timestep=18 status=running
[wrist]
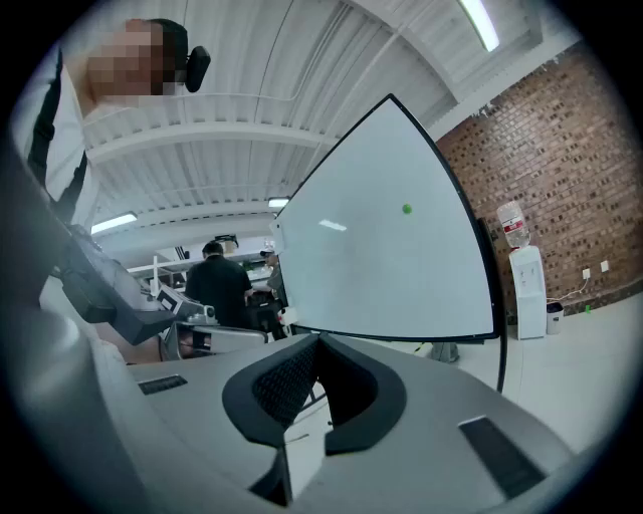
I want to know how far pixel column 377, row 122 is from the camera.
I'd say 0.56 m.
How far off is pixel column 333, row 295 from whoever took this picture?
I'd estimate 0.88 m.
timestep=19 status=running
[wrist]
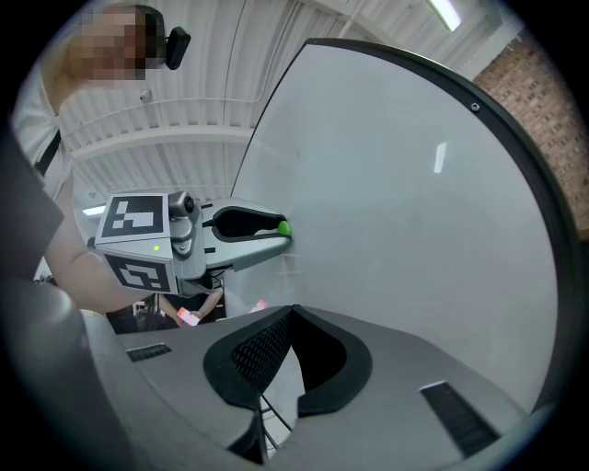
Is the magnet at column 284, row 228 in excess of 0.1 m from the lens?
yes
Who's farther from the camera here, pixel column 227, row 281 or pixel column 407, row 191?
Pixel column 227, row 281 is the more distant one.
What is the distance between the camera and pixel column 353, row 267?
About 0.13 m from the camera.
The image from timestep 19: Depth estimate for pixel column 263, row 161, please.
Roughly 0.38 m.
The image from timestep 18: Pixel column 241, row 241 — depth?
Looks like 3.87 m.
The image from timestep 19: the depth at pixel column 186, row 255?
Maybe 0.11 m.
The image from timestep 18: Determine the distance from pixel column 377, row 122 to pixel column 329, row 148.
Just about 1.98 m.
